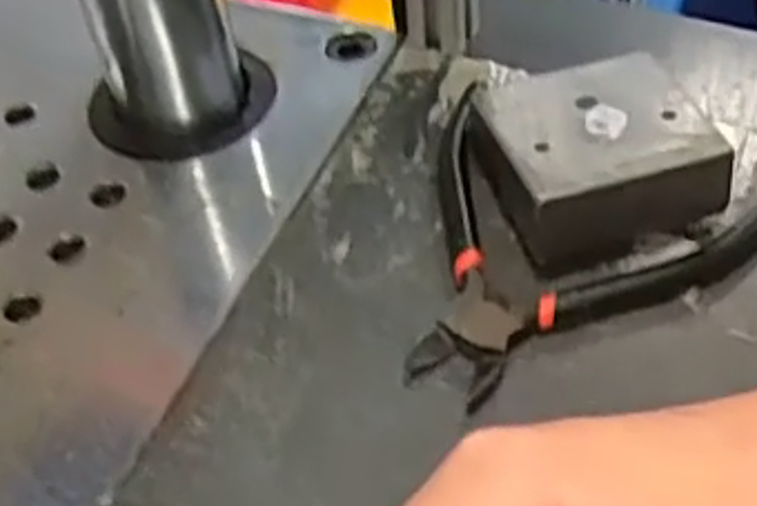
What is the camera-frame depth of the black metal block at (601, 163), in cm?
39.1
